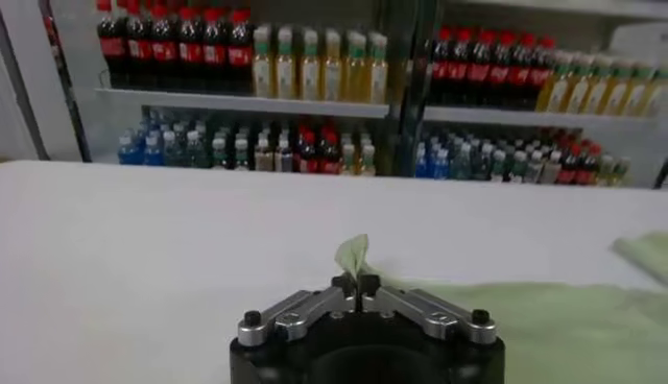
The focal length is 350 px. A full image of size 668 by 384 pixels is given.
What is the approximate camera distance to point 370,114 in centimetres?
110.1

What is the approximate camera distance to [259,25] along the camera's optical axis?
1.109m

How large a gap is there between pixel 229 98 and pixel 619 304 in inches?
39.81

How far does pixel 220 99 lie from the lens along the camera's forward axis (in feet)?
3.393

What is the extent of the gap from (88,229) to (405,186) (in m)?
0.332

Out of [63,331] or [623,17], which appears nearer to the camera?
[63,331]

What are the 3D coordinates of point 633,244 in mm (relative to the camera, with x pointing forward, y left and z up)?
(353, -310, -49)

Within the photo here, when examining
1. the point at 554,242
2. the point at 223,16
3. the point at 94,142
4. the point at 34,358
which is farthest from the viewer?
the point at 94,142

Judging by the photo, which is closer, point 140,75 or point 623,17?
point 140,75

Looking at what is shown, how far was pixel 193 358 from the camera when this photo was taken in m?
0.205

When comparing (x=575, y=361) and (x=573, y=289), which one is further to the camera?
(x=573, y=289)

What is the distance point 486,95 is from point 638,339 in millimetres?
1052

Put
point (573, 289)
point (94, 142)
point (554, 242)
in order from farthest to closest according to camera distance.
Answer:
point (94, 142) > point (554, 242) > point (573, 289)

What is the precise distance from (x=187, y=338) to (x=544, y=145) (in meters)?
1.450

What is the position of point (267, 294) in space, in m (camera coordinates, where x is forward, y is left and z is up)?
(0.254, 0.049, -0.072)

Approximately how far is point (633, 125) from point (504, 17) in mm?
600

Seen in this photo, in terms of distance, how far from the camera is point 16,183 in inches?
14.04

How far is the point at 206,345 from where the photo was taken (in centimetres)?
21.3

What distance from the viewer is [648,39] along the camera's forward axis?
126.1cm

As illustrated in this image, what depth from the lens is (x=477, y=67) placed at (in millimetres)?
1101

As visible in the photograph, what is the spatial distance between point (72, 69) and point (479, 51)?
1.244 meters

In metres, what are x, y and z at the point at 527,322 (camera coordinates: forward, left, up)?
(0.248, -0.141, -0.091)

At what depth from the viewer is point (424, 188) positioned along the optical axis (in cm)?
42.5
